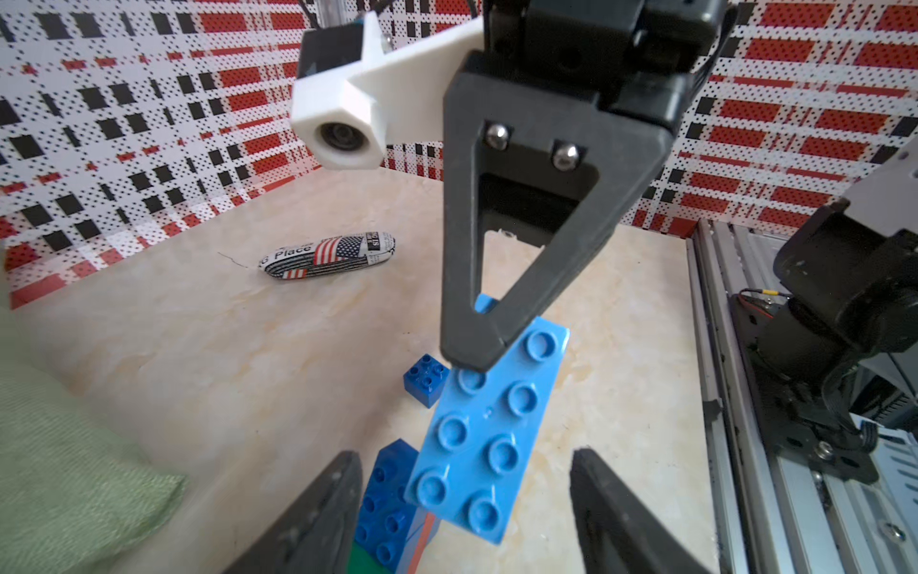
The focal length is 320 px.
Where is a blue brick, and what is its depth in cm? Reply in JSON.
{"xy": [479, 441], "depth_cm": 9.3}
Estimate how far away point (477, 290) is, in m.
0.10
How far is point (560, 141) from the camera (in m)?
0.09
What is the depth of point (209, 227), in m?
0.49
